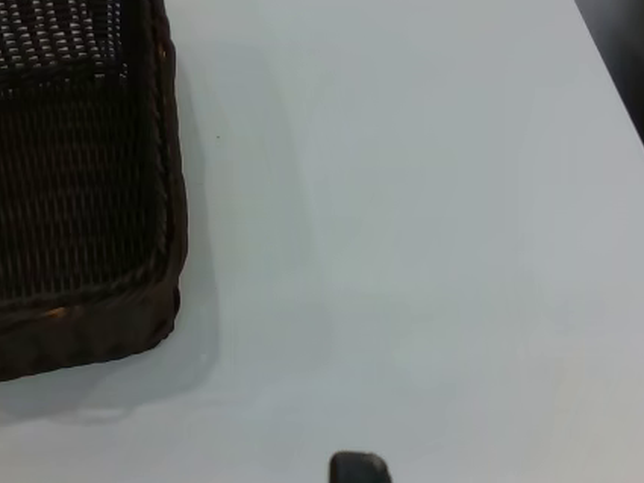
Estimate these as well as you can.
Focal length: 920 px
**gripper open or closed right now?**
Can't tell from this view

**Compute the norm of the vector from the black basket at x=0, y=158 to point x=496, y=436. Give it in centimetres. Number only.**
35.8

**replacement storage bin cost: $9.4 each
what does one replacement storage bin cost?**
One replacement storage bin costs $9.4.

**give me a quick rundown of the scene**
A dark brown woven basket sits on a pale, smooth surface, cut off by the left edge of the photo. Most of the surface is bare, with a small dark rounded shape poking in at the bottom edge. There's a dark area past the surface in the top right corner.

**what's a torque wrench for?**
It tightens a bolt or nut to a specific torque so it isn't too loose or too tight.

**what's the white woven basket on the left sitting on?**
The woven basket is dark brown, not white, and it's sitting on a pale, smooth surface.

